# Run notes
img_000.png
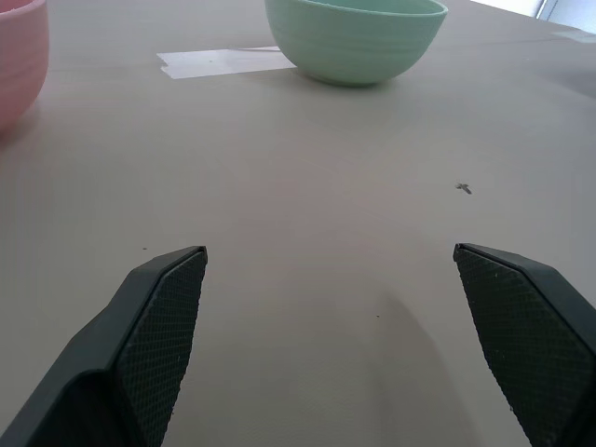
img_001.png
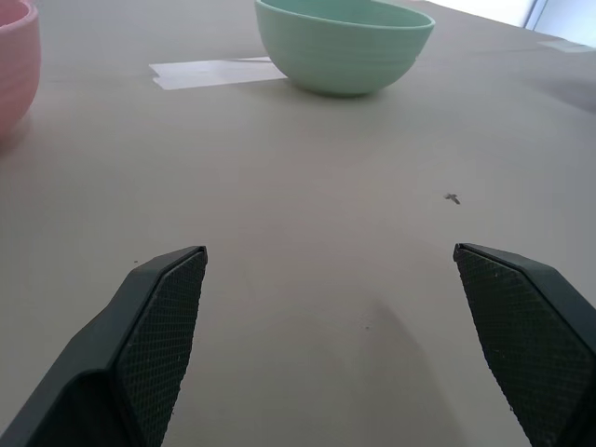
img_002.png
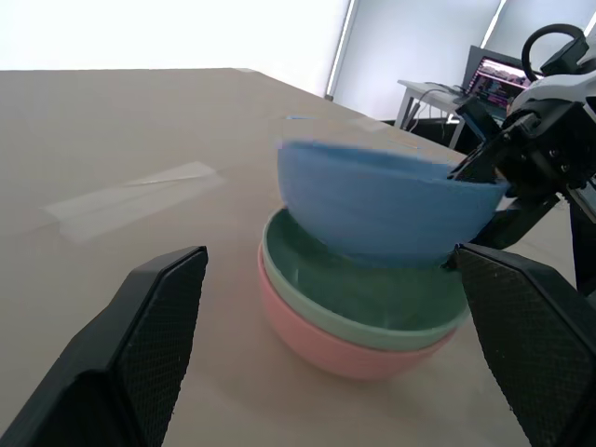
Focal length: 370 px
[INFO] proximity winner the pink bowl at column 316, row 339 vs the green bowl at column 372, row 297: the pink bowl
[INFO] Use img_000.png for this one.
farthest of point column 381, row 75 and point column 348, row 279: point column 381, row 75
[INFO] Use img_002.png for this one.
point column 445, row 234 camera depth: 188 millimeters
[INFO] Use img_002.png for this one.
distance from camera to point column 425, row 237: 189 millimeters
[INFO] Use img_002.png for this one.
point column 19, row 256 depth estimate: 257 millimeters
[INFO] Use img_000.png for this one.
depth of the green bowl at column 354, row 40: 251 millimeters
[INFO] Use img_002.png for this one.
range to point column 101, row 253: 276 millimeters
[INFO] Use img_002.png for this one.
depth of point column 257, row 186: 416 millimeters
